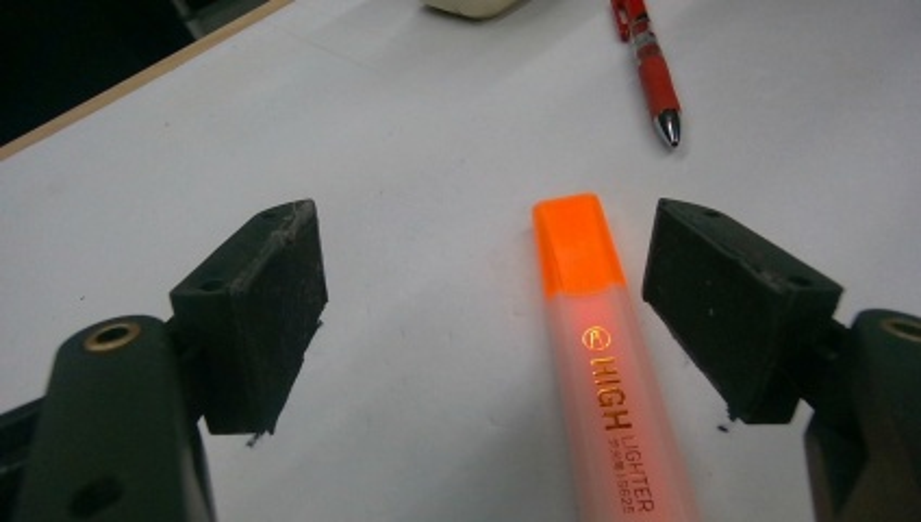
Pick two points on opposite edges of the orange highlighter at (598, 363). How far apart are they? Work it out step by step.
True size: about 2.3 cm
Edges: (556, 371), (646, 356)
Apparent size = sqrt((646 - 556)^2 + (371 - 356)^2) = 91 px
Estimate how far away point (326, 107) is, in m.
0.263
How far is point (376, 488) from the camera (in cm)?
12.7
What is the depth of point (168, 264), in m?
0.207
